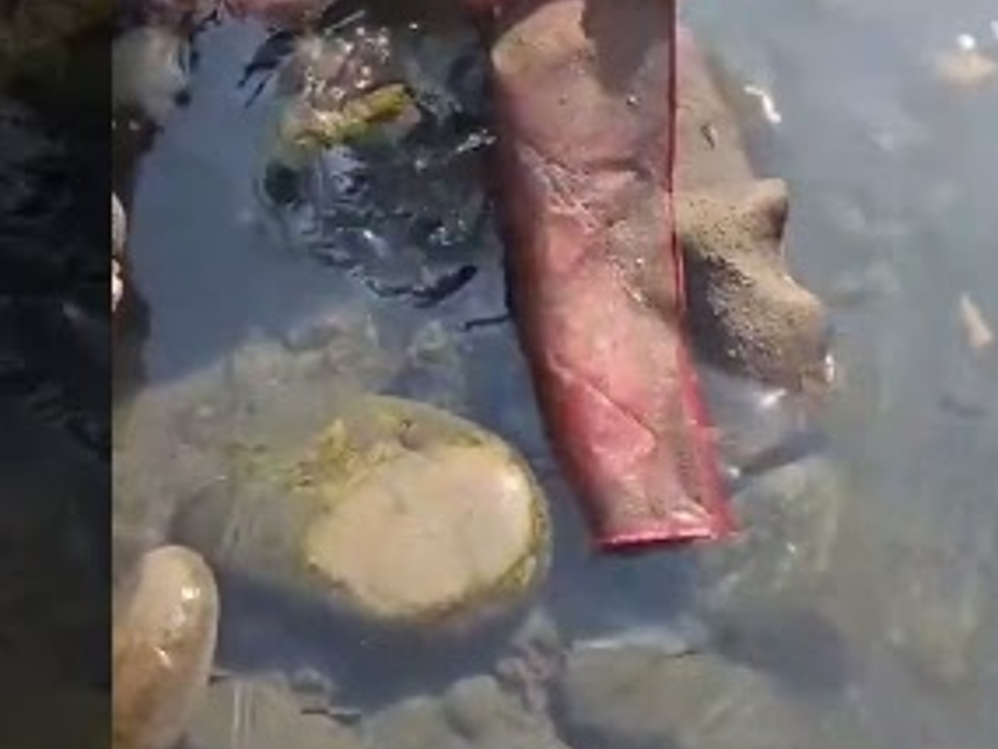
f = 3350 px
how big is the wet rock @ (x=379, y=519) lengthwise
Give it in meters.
Around 0.38m
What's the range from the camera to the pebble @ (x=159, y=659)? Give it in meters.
Around 3.46m
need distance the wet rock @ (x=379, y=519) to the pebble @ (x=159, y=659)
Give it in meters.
Around 0.27m
